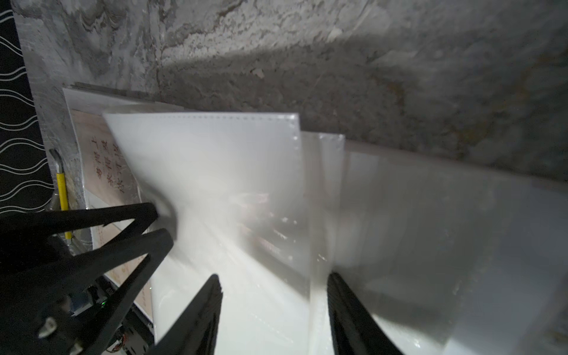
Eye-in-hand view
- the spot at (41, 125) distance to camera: 0.345 metres
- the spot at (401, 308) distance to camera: 0.088 metres
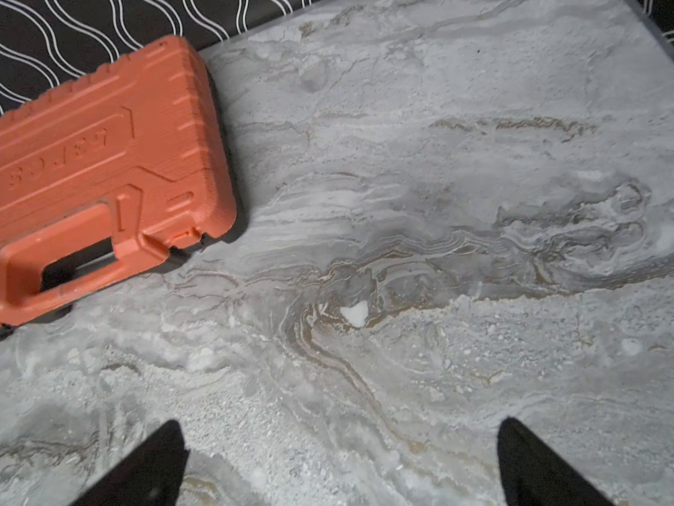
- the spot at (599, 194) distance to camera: 0.235 metres
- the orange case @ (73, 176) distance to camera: 0.268 metres
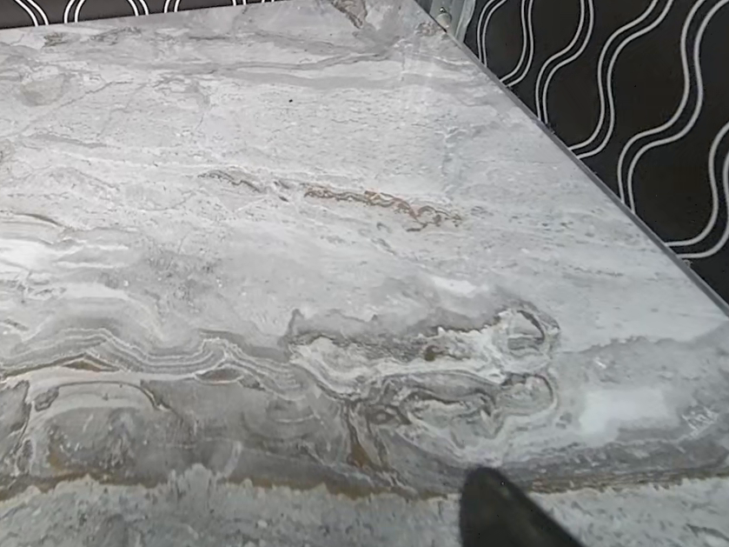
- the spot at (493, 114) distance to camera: 0.375 metres
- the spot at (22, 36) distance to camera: 0.352 metres
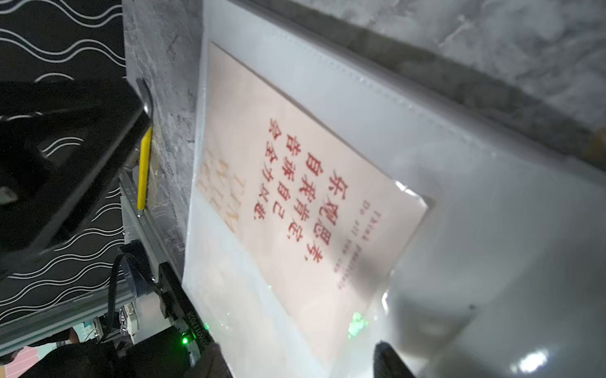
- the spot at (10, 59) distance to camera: 0.304 metres
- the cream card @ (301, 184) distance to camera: 0.122 metres
